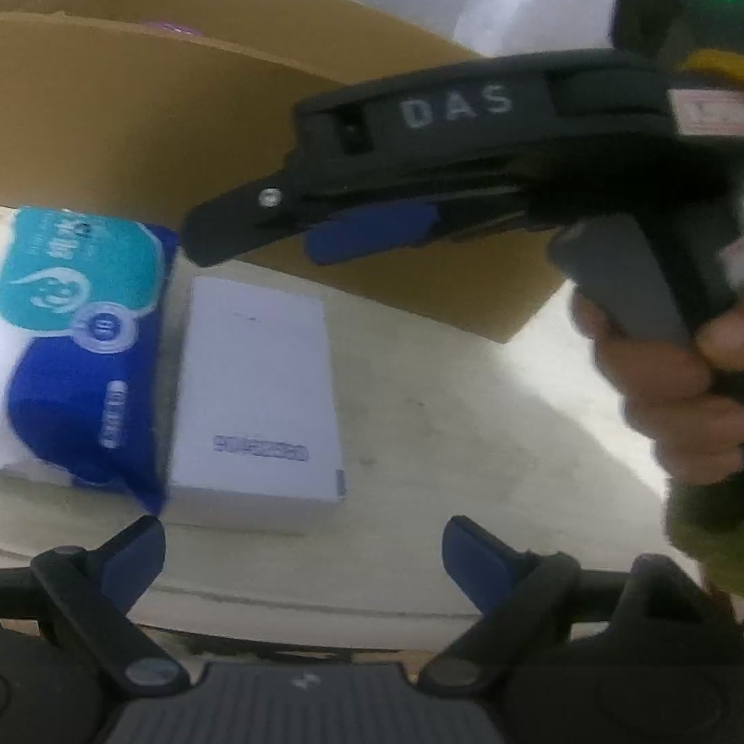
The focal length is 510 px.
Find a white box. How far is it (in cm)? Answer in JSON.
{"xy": [274, 479], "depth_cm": 15.6}
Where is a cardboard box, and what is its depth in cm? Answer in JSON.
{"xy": [61, 100], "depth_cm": 19.4}
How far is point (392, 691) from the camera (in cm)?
5.7
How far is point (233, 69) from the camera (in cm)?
18.1
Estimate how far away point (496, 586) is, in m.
0.101
